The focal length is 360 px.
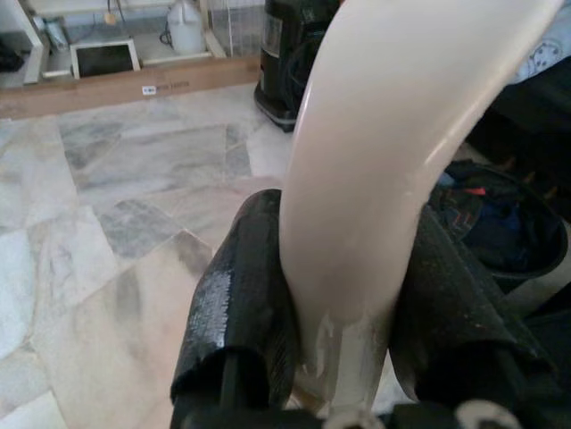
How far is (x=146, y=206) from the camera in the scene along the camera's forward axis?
100.1cm

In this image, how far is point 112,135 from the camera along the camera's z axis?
1.206 meters

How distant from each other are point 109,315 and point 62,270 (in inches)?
7.29

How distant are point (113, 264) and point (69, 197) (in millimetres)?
291

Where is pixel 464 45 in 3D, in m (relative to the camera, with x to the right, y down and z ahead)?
(0.030, -0.028, 0.062)

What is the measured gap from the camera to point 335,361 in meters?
0.066

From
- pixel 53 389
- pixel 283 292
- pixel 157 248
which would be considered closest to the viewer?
pixel 283 292

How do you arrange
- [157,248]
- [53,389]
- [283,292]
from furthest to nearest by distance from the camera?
1. [157,248]
2. [53,389]
3. [283,292]

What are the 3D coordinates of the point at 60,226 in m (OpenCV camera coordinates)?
(-0.597, 0.047, 0.948)

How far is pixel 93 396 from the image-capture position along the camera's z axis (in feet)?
2.261

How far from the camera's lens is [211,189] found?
3.438 feet

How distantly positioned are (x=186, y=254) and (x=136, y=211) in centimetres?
21.3

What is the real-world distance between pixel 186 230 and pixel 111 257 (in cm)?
19.3

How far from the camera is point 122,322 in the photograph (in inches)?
30.90

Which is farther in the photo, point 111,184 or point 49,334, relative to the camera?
point 111,184

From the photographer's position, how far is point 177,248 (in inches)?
35.85

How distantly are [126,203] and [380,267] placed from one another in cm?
105.6

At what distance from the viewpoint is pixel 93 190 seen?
1035mm

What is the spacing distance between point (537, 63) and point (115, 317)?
3.251 feet

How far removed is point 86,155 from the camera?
113.5cm

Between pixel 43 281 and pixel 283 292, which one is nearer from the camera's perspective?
pixel 283 292

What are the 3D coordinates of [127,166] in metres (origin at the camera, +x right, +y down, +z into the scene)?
(-0.489, -0.129, 1.107)

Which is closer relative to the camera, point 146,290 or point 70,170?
point 146,290
